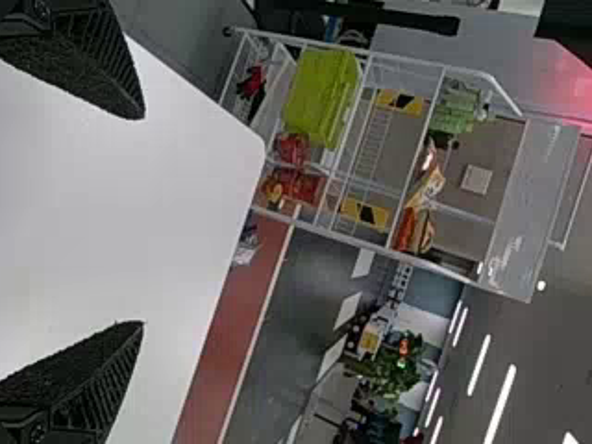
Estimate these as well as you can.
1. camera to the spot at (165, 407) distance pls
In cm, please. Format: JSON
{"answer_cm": 53.9}
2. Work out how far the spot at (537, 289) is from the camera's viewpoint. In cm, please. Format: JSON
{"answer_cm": 596.9}
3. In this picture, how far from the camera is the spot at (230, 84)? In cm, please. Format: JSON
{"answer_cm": 175.2}
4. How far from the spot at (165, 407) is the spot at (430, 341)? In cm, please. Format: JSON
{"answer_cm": 1043.1}
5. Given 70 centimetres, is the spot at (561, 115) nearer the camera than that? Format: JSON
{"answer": false}
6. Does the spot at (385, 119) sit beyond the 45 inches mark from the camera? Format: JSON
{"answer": true}
